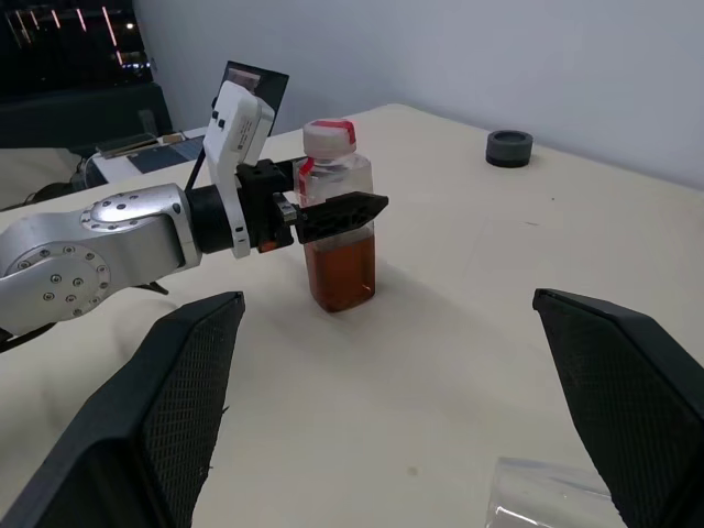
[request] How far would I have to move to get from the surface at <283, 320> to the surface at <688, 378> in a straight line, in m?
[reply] about 0.333 m
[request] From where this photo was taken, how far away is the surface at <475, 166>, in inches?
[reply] about 24.4 in
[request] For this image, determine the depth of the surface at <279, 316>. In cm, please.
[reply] about 38.2 cm
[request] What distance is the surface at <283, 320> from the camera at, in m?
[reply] about 0.377 m
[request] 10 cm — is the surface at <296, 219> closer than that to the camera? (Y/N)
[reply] N
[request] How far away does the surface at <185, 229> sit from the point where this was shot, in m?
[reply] about 0.289 m
